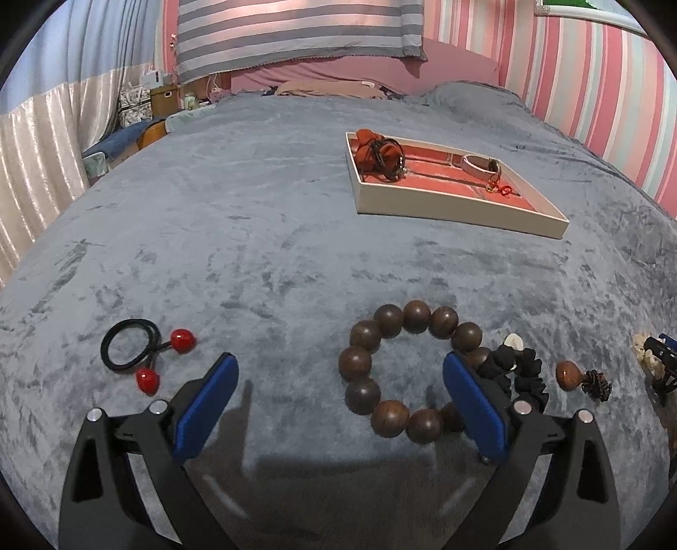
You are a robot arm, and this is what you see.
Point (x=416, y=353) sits 15.4 centimetres from the camera.
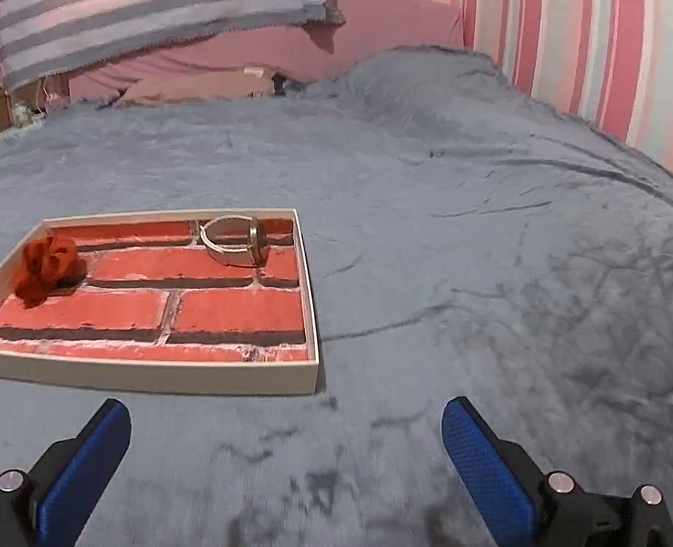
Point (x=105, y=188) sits 54.5 centimetres from the camera.
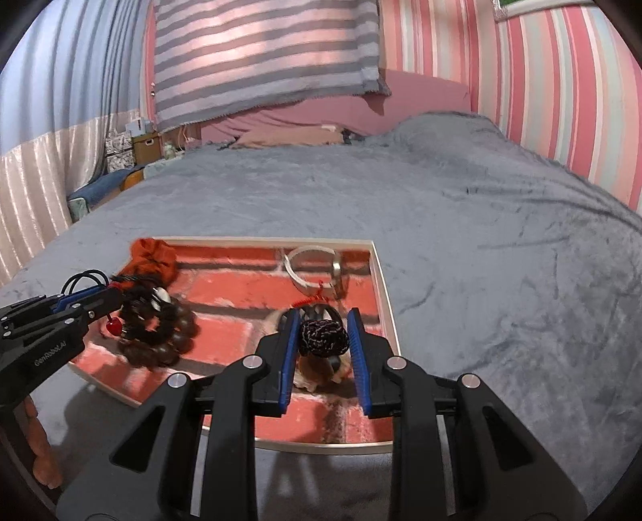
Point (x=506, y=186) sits 43.1 centimetres from the camera.
